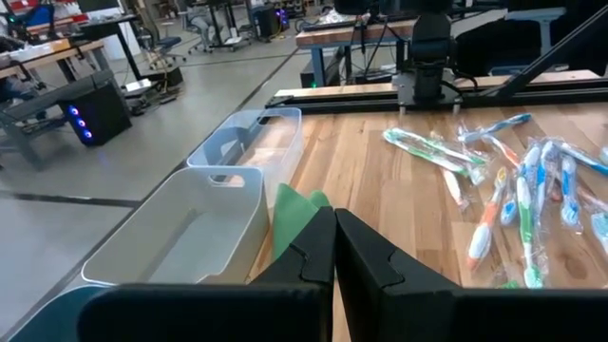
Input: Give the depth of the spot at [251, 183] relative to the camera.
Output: Roughly 421 millimeters.
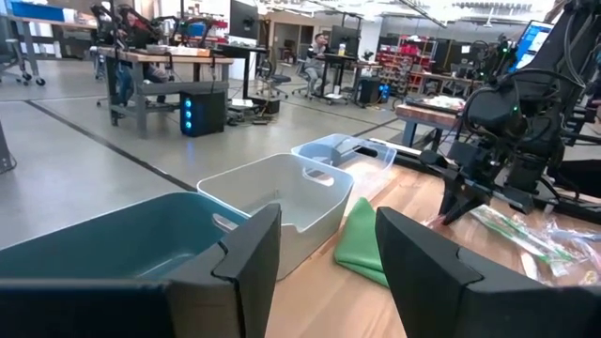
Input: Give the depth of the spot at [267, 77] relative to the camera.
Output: Roughly 5679 millimeters.
